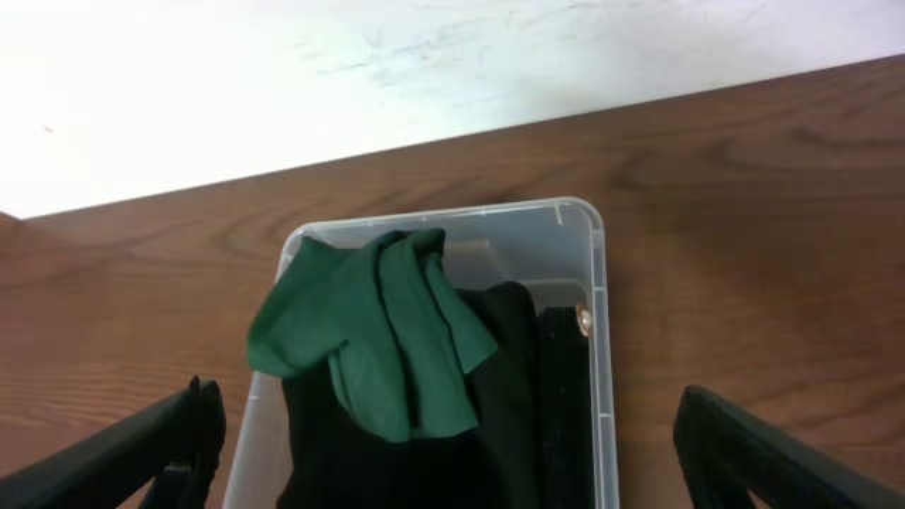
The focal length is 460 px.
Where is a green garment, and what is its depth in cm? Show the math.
Location: (362, 308)
Endpoints: (363, 247), (379, 436)
Apparent size = √((379 − 363)² + (436 − 247)²) = 190 px
True size ≈ 13.7 cm
Distance from the camera = focal length × true size / apparent size = 460 × 13.7 / 190 = 33.2 cm
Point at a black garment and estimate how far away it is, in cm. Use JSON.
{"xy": [563, 368], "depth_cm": 31.3}
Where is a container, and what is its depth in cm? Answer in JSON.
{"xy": [529, 242], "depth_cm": 40.5}
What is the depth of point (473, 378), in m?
0.31
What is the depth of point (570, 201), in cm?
34.0
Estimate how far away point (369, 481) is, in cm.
31.2
